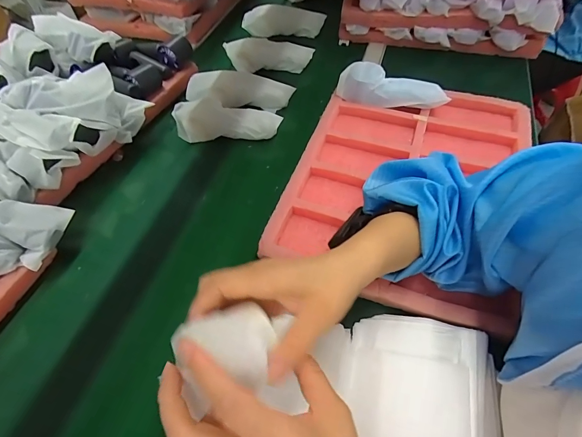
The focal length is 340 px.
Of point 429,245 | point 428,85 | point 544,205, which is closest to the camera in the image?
point 544,205

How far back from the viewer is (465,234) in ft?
1.170

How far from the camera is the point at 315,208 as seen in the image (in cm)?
48.7

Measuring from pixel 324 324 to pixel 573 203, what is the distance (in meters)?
0.199

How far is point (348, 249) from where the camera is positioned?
0.306 meters

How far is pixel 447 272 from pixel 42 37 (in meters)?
0.873

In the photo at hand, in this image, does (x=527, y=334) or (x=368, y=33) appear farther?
(x=368, y=33)

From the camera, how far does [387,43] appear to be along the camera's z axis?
79.3cm

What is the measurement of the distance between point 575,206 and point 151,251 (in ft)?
1.609

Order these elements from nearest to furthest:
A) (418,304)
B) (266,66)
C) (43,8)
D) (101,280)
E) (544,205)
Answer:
(544,205) → (418,304) → (101,280) → (266,66) → (43,8)

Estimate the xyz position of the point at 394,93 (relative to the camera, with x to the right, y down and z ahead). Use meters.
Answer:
(0.184, -0.222, 0.602)

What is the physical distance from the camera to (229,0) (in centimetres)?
91.3

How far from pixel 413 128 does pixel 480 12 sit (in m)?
0.301

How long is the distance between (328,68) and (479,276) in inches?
22.49

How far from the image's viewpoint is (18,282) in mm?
455

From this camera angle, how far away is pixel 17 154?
529 millimetres

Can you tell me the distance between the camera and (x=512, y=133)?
1.805 feet

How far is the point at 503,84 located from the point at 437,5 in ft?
0.843

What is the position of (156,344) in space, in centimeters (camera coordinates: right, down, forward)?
(-19.9, 18.7, 50.5)

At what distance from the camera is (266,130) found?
608 millimetres

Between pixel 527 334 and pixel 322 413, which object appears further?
pixel 527 334

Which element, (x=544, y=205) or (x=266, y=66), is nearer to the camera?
(x=544, y=205)

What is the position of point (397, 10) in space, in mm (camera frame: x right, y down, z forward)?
(224, -436, 715)
